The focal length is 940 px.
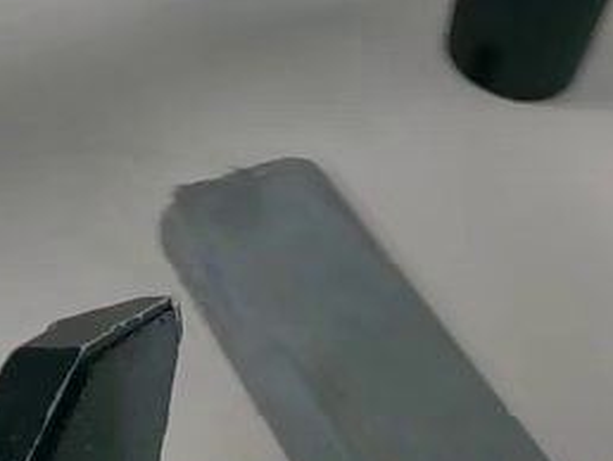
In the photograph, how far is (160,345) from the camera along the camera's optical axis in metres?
0.098

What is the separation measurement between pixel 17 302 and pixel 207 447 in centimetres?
7.1

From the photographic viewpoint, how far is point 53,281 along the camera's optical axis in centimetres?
26.9

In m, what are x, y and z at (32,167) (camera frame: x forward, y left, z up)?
(0.301, 0.087, 0.020)

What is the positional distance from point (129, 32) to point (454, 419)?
19.8cm

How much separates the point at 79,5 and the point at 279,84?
0.280 feet

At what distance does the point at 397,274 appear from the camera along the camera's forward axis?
0.269m

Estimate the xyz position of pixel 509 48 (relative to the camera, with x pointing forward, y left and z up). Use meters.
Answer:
(0.338, -0.074, 0.066)

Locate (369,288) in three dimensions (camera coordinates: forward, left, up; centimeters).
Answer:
(26.3, -1.8, -1.7)

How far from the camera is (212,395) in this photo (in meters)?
0.246

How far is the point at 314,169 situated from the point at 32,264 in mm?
91

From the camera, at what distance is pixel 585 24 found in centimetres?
32.9

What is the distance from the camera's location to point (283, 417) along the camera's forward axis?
0.238 metres

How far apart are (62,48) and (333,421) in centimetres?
18.4

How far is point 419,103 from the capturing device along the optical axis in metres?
0.344

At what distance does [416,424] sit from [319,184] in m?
0.090

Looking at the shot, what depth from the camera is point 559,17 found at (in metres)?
0.324

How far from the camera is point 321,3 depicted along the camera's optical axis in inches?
14.89
